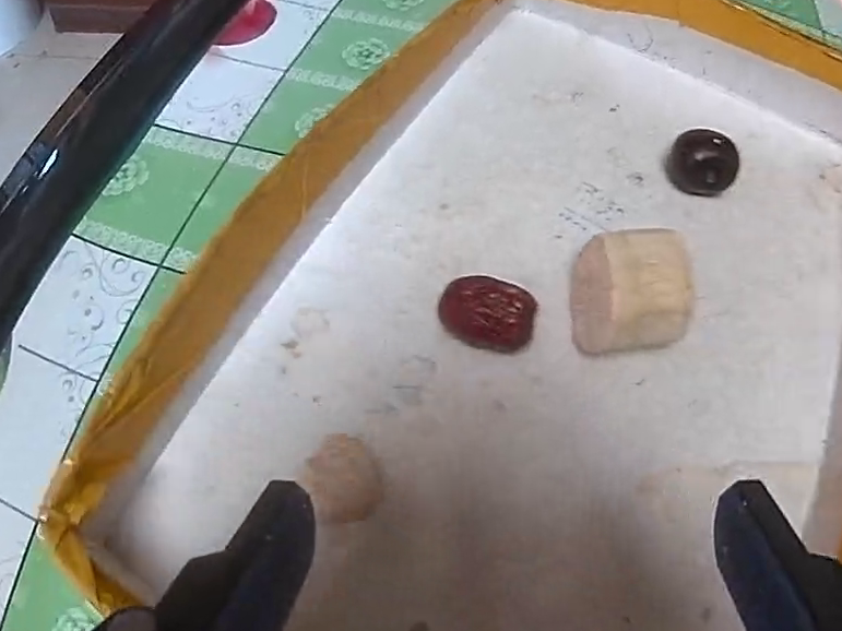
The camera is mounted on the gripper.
The wrinkled reddish-brown fruit seen at x=488, y=311 is the target; the vertical direction the dark round fruit seen at x=700, y=158 needs to travel in the image is down.
Which way the wrinkled reddish-brown fruit seen at x=488, y=311 moves to reach the dark round fruit seen at x=700, y=158, left or right in the image: right.
